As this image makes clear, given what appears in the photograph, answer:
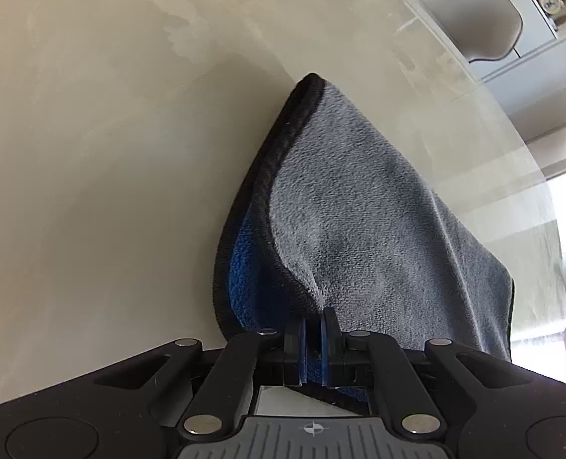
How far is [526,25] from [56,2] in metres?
1.39

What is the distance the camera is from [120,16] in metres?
0.18

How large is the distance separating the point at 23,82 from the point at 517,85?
4.979 feet

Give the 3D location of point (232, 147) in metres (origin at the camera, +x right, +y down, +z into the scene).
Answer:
(-0.029, -0.046, 0.204)

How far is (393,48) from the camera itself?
378mm

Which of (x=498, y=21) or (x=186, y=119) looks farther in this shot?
(x=498, y=21)

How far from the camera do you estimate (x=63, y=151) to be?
0.479 feet

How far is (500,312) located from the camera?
0.29m

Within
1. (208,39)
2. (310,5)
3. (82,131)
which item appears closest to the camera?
(82,131)

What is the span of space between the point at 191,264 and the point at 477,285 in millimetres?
231

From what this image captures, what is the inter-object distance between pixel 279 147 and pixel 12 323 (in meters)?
0.16

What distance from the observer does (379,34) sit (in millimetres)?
370

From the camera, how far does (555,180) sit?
1.15 metres

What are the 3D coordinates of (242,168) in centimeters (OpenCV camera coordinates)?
(-2.3, -3.4, 20.4)

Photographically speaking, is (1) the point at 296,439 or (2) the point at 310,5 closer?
(1) the point at 296,439

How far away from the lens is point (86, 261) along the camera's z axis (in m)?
0.14

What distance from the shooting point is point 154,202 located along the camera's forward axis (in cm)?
16.8

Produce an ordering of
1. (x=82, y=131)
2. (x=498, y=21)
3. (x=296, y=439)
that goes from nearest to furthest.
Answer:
(x=296, y=439) < (x=82, y=131) < (x=498, y=21)

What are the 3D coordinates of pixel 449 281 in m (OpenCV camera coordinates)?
(0.116, 0.037, 0.242)

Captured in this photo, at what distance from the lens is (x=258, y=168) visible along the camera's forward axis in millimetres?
192

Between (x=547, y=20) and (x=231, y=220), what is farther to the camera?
(x=547, y=20)

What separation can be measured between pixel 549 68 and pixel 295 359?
1.50 metres

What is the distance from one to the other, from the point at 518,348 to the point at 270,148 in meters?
0.37
